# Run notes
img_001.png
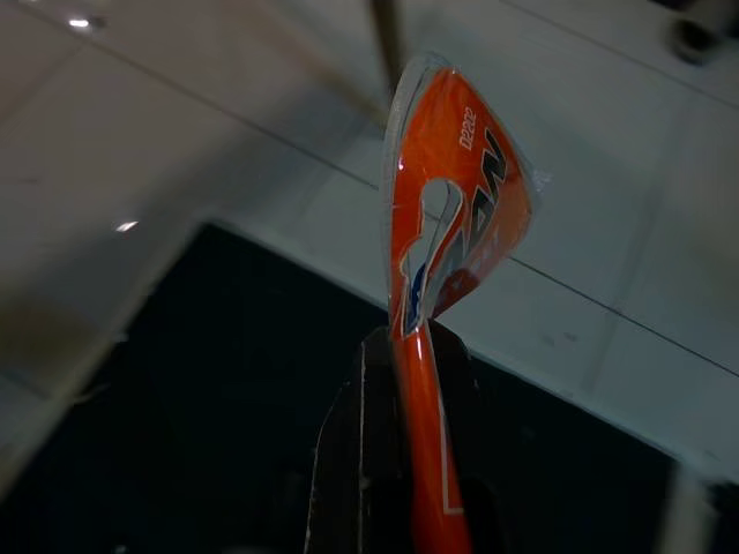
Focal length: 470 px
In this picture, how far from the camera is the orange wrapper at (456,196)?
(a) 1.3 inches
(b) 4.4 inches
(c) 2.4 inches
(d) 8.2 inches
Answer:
(b) 4.4 inches
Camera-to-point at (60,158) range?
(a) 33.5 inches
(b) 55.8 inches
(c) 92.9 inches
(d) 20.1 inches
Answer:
(a) 33.5 inches
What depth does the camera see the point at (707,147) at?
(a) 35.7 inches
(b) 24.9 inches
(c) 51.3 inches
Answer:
(a) 35.7 inches
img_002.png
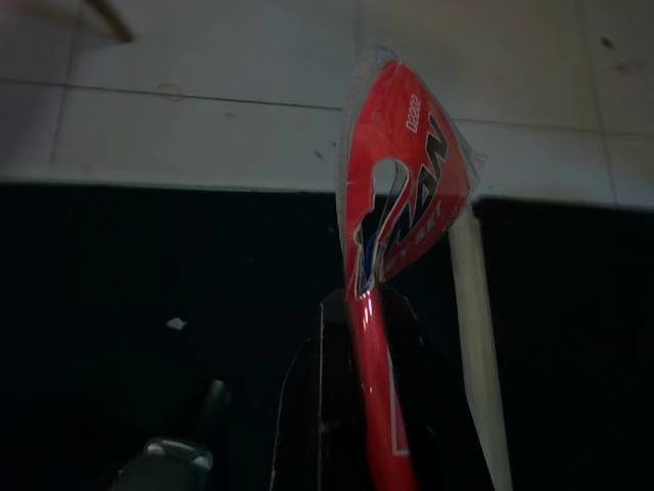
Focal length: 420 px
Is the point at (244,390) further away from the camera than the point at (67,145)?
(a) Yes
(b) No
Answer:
(b) No
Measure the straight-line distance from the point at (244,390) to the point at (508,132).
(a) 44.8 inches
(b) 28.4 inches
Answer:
(b) 28.4 inches
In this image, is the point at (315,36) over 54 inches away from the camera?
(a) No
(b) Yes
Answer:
(a) No
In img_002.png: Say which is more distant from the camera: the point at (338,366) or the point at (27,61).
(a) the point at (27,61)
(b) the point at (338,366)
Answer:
(a) the point at (27,61)
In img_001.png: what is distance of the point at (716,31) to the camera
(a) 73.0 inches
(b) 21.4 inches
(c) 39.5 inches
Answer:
(c) 39.5 inches
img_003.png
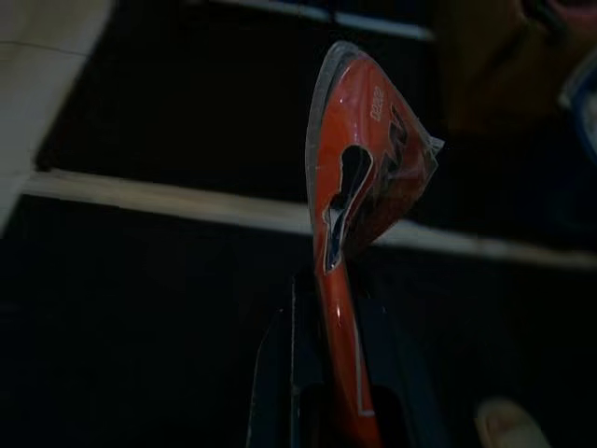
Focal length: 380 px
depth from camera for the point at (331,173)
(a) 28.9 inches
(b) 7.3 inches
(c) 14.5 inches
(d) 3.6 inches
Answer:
(d) 3.6 inches
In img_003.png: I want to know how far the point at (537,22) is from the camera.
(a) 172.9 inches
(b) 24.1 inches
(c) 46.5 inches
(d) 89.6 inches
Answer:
(b) 24.1 inches
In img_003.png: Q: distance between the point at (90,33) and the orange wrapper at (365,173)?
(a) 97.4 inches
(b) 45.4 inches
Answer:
(b) 45.4 inches
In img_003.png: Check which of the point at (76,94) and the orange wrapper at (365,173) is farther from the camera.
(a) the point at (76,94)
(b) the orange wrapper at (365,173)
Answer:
(a) the point at (76,94)
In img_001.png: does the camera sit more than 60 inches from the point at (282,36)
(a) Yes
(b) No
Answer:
(b) No
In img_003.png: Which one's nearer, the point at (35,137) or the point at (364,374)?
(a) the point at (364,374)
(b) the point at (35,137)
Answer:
(a) the point at (364,374)
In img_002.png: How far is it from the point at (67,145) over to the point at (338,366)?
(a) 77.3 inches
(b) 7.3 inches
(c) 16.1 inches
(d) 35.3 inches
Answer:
(d) 35.3 inches
